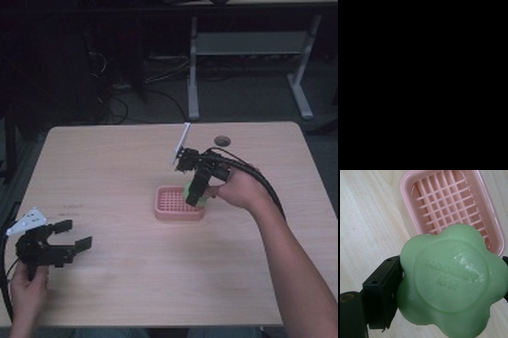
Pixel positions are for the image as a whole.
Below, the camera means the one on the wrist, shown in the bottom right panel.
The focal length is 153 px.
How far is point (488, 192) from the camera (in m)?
0.158
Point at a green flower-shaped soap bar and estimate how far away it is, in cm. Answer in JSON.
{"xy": [453, 279], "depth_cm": 6.4}
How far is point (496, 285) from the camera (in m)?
0.067
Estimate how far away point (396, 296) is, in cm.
7.4
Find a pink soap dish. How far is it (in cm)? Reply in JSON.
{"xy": [453, 208], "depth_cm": 17.5}
